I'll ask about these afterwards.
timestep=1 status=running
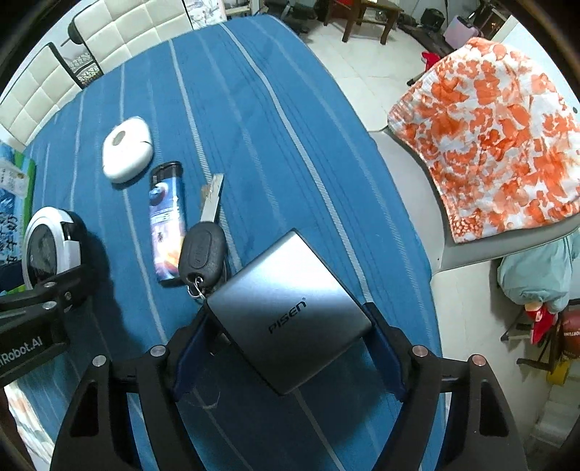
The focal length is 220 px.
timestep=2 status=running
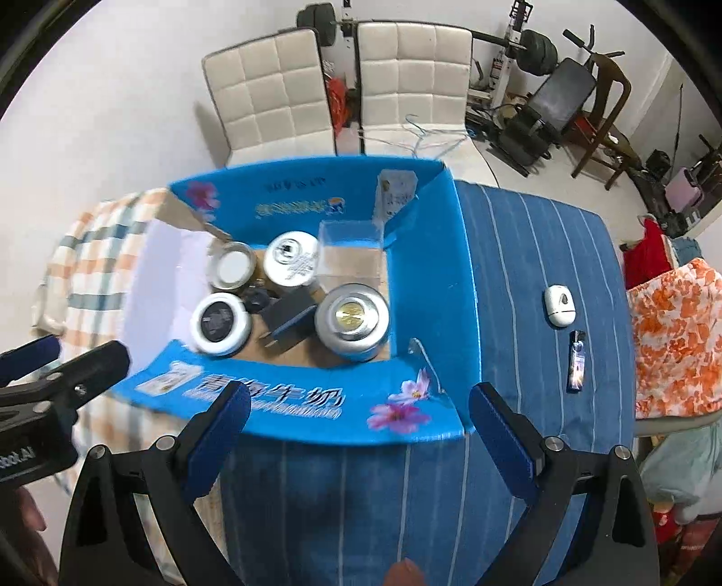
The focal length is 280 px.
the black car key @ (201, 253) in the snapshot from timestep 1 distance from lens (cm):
12.1
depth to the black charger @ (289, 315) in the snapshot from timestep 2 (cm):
25.9
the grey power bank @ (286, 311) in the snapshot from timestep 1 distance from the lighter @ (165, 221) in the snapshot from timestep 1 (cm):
10.2
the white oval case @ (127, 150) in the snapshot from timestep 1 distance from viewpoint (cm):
12.8
